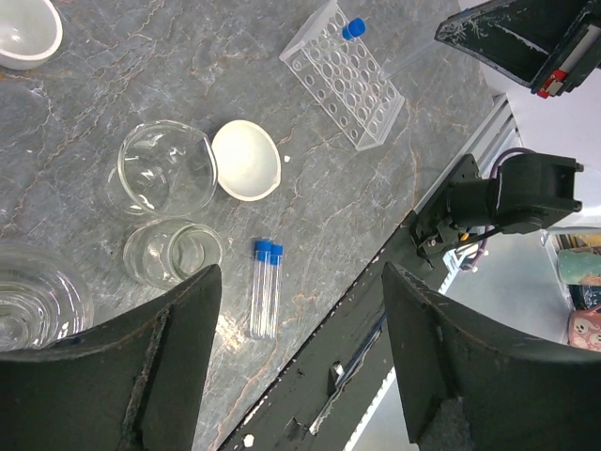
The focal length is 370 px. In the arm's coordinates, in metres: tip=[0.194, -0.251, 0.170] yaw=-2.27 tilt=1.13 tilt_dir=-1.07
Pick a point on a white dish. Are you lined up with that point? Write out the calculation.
White dish: at (246, 160)
Going straight down, the gripper lands at: (171, 273)
Error right in the picture ≈ 0.052 m
Error up in the picture ≈ 0.093 m
Picture right, in the arm's axes = (cos(yaw), sin(yaw)) = (cos(-2.27), sin(-2.27)) = (-0.644, -0.765)
Picture up, in the arm's axes = (-sin(yaw), cos(yaw)) = (0.765, -0.644)
Move = error right * picture right + error up * picture up = 0.052 * (-0.644, -0.765) + 0.093 * (0.765, -0.644) = (0.038, -0.100) m
Target = tip + move = (0.194, -0.251) + (0.038, -0.100) = (0.232, -0.351) m
Distance to move = sqrt(0.038^2 + (-0.100)^2) = 0.107 m
Lined up (within 0.02 m)? 0.107 >= 0.02, so no
